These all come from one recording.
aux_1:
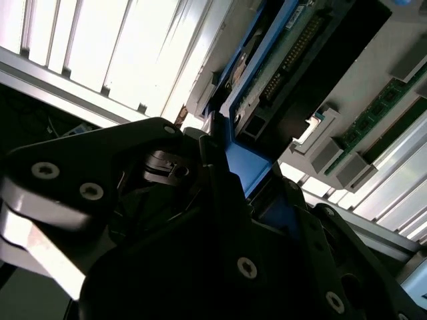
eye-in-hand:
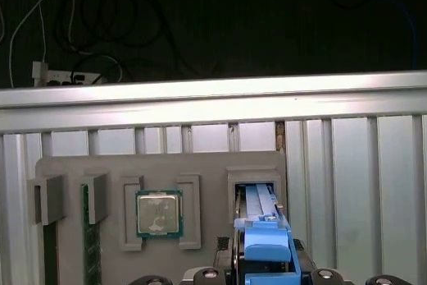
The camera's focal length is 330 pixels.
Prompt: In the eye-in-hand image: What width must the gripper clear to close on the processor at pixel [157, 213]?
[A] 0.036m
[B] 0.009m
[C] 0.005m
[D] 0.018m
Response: [A] 0.036m

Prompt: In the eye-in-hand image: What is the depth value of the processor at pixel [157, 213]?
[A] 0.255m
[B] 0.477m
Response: [A] 0.255m

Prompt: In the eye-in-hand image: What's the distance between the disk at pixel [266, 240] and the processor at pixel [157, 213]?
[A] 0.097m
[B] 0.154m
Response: [B] 0.154m

